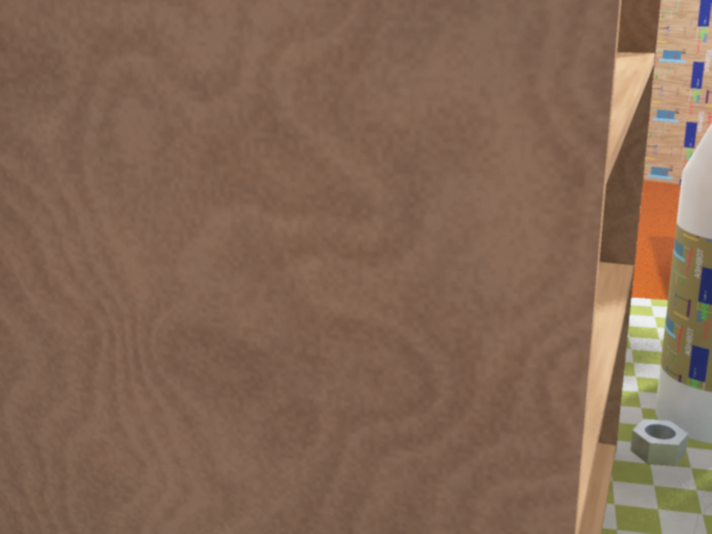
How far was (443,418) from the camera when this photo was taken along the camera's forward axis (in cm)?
29.1

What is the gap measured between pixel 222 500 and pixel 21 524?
0.108 metres

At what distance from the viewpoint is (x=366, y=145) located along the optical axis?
268 mm

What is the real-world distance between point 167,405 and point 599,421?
184 millimetres

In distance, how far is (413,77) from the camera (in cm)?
25.6

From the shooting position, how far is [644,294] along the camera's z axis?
111.73 inches

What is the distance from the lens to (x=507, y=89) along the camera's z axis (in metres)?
0.248

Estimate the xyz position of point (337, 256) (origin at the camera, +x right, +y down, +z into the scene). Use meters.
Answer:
(-0.006, -0.003, 0.285)

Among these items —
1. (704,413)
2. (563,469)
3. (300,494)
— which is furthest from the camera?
(704,413)

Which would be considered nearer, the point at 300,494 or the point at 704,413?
the point at 300,494

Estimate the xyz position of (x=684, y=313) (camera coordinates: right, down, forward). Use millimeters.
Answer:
(229, 33, 607)

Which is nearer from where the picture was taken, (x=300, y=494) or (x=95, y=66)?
(x=95, y=66)

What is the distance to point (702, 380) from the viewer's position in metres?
0.609

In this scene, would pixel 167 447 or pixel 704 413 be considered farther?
pixel 704 413

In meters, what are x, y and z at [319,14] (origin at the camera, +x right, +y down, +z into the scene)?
(-0.011, -0.075, 0.260)

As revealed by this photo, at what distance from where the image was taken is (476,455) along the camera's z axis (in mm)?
291

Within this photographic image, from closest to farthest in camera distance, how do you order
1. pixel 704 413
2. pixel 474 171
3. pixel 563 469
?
pixel 474 171, pixel 563 469, pixel 704 413

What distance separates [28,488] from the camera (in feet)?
1.229

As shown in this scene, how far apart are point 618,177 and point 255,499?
12.97 inches

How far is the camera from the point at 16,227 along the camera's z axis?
0.329 metres

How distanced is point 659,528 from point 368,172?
369 millimetres

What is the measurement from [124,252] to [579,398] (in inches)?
6.53

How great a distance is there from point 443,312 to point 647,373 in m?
0.499
